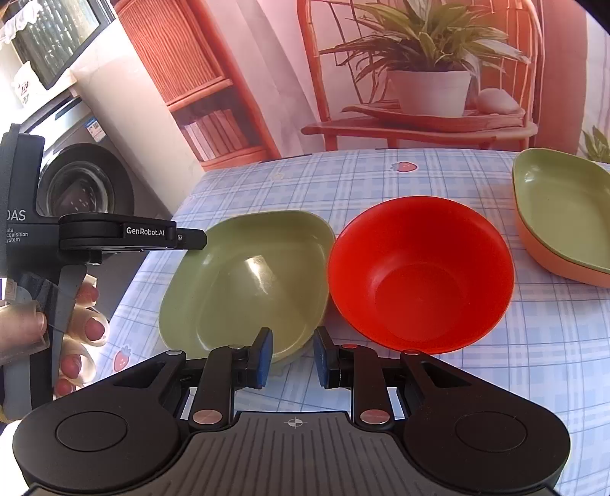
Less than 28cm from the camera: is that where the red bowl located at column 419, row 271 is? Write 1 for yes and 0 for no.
1

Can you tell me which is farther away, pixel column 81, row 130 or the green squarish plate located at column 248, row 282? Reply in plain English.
Measured from the camera, the farther of pixel column 81, row 130 and the green squarish plate located at column 248, row 282 is pixel column 81, row 130.

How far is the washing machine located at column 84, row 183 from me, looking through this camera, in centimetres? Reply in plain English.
Seen from the camera, the washing machine located at column 84, row 183 lies at a depth of 95cm.

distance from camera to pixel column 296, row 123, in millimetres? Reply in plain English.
The distance from the camera to pixel column 296, row 123 is 508mm.

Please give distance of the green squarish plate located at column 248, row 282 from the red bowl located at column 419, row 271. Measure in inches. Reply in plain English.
distance from the green squarish plate located at column 248, row 282 to the red bowl located at column 419, row 271 is roughly 6in

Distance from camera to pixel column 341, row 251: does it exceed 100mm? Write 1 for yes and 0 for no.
1

